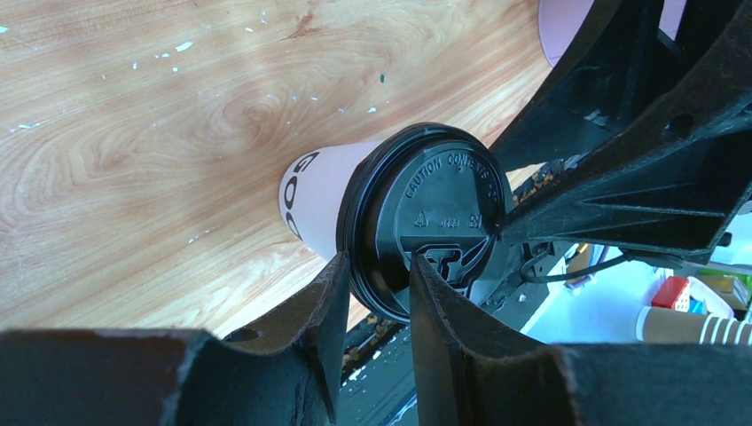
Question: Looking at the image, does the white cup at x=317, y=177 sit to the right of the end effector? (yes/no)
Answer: No.

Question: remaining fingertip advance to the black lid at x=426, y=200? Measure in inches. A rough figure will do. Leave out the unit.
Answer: 1

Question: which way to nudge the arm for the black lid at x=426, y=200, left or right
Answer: right

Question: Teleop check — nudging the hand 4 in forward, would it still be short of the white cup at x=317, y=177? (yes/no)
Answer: No.

